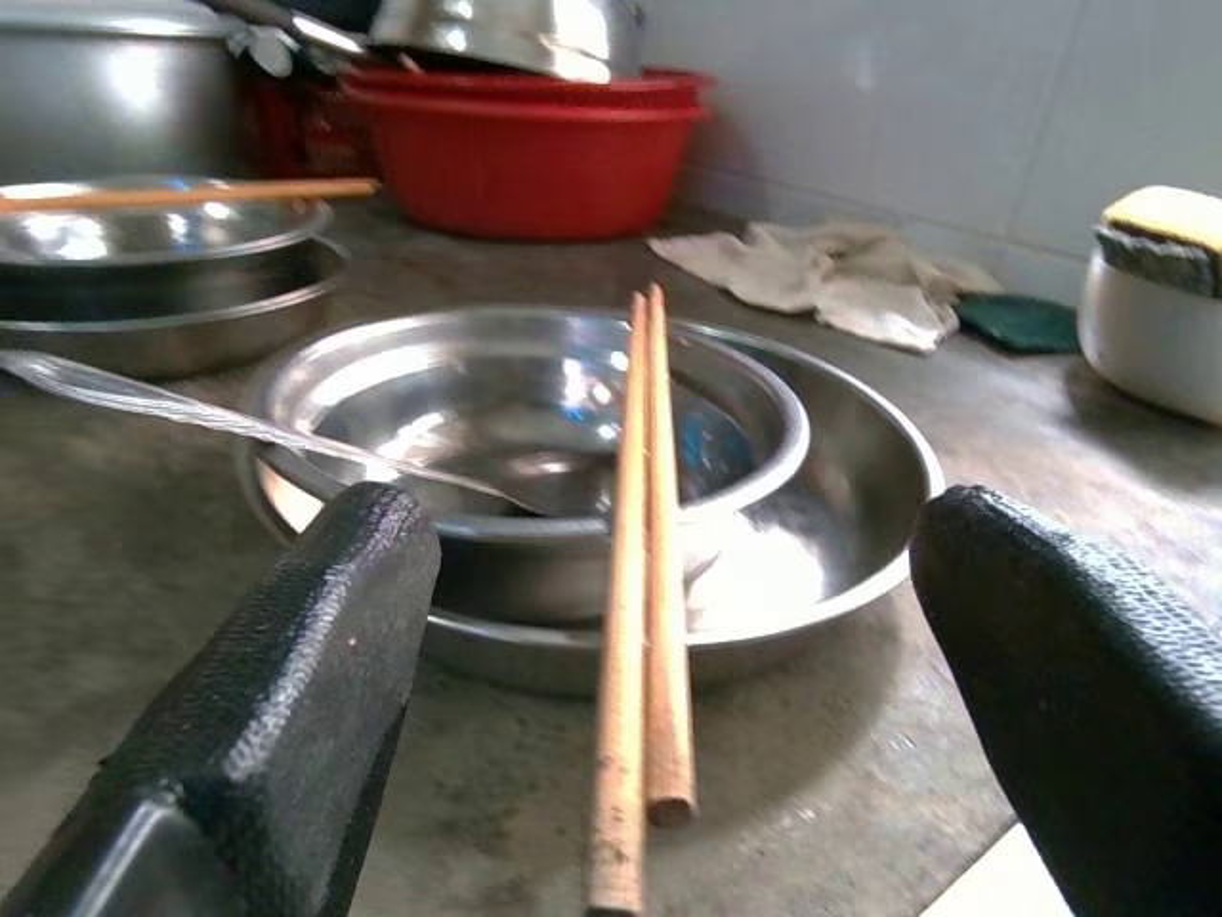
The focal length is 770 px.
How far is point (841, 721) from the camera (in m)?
0.175
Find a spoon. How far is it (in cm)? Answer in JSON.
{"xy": [545, 495], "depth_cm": 24.1}
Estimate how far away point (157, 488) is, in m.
0.237
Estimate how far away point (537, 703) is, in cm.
17.2
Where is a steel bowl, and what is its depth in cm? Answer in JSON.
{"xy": [569, 39], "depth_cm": 52.0}
